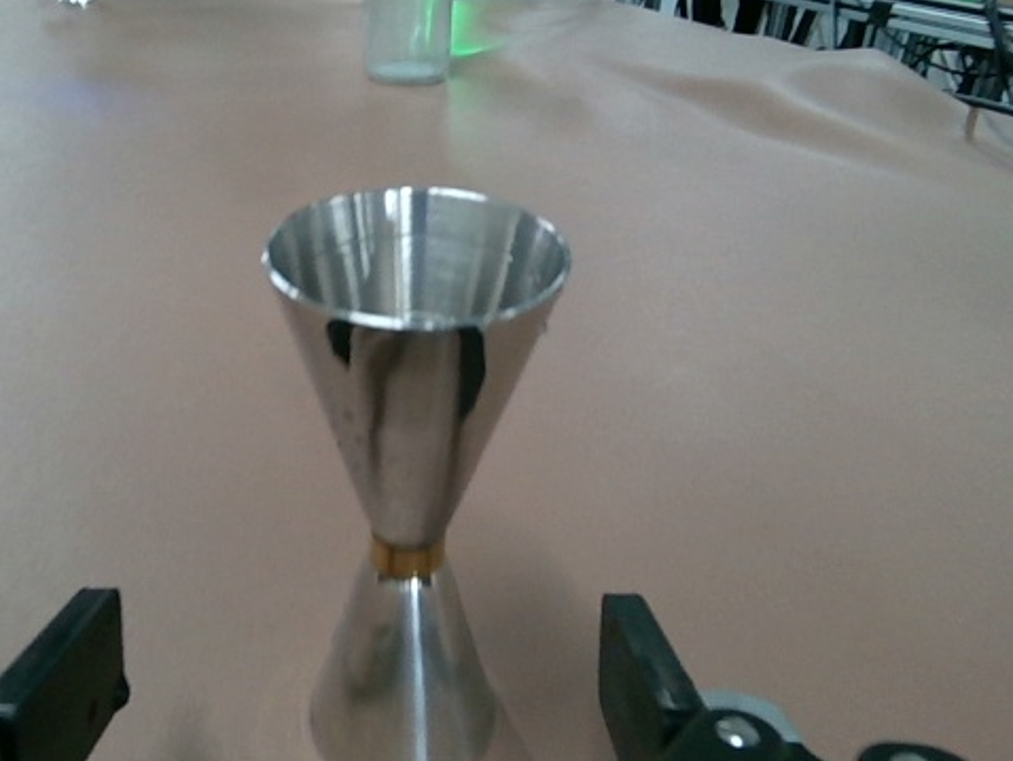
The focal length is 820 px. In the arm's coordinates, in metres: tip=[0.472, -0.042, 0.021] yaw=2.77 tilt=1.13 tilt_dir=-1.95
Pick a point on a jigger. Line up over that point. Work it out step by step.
Jigger: pixel (414, 416)
Going straight down, the gripper lands at: (364, 607)
Offset right in the picture ≈ 0.010 m
Offset up in the picture ≈ -0.007 m (as if seen from straight overhead; perspective puts the point's pixel above the landing spot)
Picture right, in the arm's axes = (cos(yaw), sin(yaw)) = (cos(2.77), sin(2.77)) = (-0.932, 0.363)
Picture up, in the arm's axes = (-sin(yaw), cos(yaw)) = (-0.363, -0.932)
Move = offset right × picture right + offset up × picture up = 0.010 × (-0.932, 0.363) + (-0.007) × (-0.363, -0.932) = (-0.007, 0.010) m
Goal = tip + move = (0.472, -0.042) + (-0.007, 0.010) = (0.465, -0.032) m
Distance to move = √((-0.007)² + 0.010²) = 0.012 m
Lined up already (within 0.02 m)? 0.012 < 0.02, so yes
